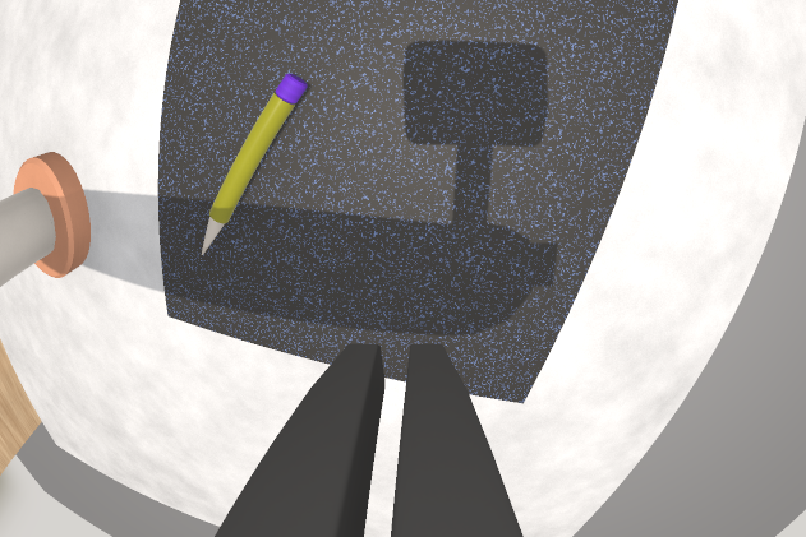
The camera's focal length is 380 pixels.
What is the lateral distance, with direction, from the gripper tips to the marker at column 253, row 153?
7.3 cm to the left.
State the distance between the gripper fingertips and the point at column 646, row 21.
~18.2 cm.
Which side would I find the point at column 340, row 194 on relative to my fingers, left or right?
Left.
please estimate depth for the marker at column 253, row 153
~14.9 cm.
Distance the end effector must still advance to draw even with the point at column 340, row 194?
~9.2 cm.
